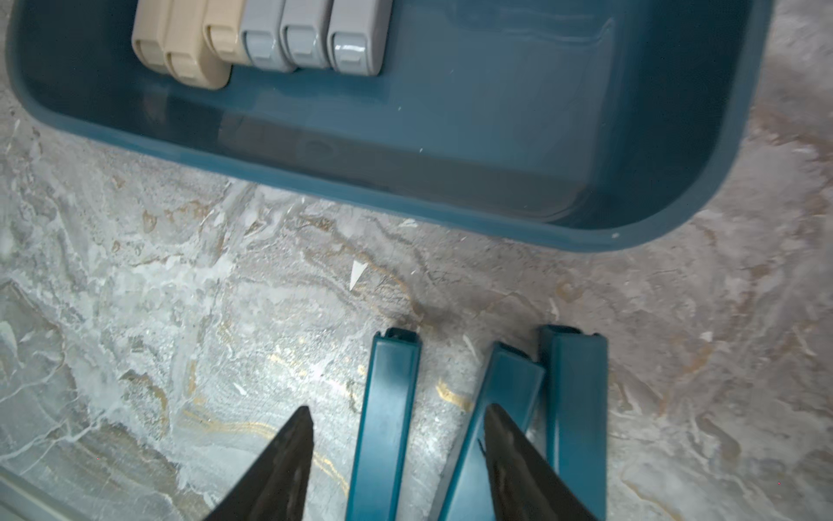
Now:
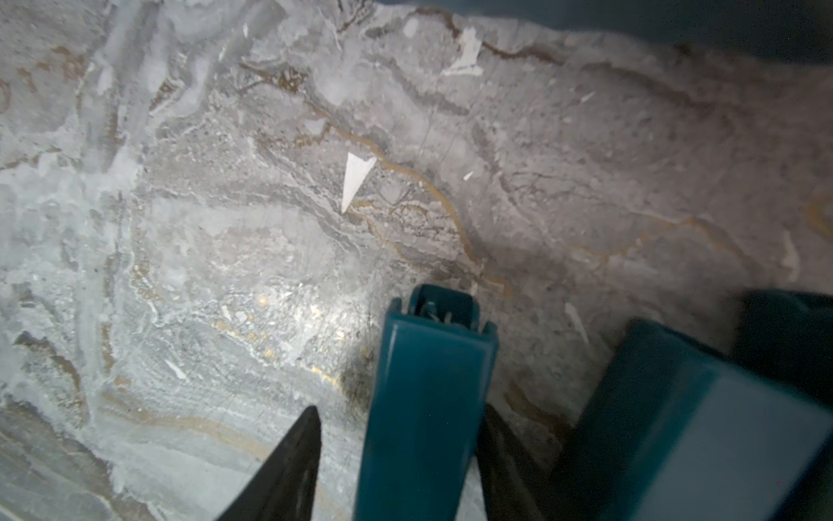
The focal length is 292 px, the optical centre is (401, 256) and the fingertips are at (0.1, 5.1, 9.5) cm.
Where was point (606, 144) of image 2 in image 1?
[473, 259]
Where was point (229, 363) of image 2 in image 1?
[277, 382]
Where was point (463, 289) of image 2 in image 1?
[412, 329]
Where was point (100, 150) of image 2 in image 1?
[210, 255]
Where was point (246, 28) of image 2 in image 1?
[303, 199]
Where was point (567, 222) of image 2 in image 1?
[460, 295]
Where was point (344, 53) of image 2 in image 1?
[353, 214]
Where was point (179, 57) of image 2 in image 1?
[265, 210]
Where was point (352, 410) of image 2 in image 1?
[353, 406]
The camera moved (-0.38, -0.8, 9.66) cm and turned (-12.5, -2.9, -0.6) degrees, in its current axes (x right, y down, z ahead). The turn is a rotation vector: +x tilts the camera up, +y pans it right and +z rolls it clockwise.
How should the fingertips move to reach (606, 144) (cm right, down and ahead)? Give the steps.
Same point in image 1: (473, 259)
Lens distortion: small
Without the rotation = (473, 259) rotated by (12.5, 2.9, 0.6) degrees = (491, 195)
Shift in x = 491 - 606 = -115 px
Pixels from centre = 491 - 401 = 90 px
Depth = (focal length * move right - pixels from centre * move ahead) / shift = (292 * (-0.38) - 90 * 9.66) / (-115) = (-110.96 - 869.4) / (-115) = -980.36 / (-115) = 8.5 cm
Right of the camera ~ 6.0 cm
Down from the camera ~ -3.1 cm
From the fingertips = (right, down, depth) - fingertips = (6.0, -3.1, 8.5) - (0.1, 5.1, 9.5) = (5.9, -8.2, -1.0) cm
Between the fingers? no
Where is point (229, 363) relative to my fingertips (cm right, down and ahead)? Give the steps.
Same point in image 1: (277, 382)
Lens distortion: small
Without the rotation = (277, 382) rotated by (12.5, 2.9, 0.6) degrees = (301, 309)
Shift in x = 301 - 229 = 72 px
Pixels from centre = 301 - 401 = -100 px
Depth = (focal length * move right - pixels from centre * move ahead) / shift = (292 * (-0.38) - (-100) * 9.66) / 72 = (-110.96 - (-966)) / 72 = 855.04 / 72 = 11.9 cm
Right of the camera ~ -7.0 cm
Down from the camera ~ 4.1 cm
From the fingertips = (right, down, depth) - fingertips = (-7.0, 4.1, 11.9) - (0.1, 5.1, 9.5) = (-7.1, -1.0, 2.4) cm
Between the fingers? no
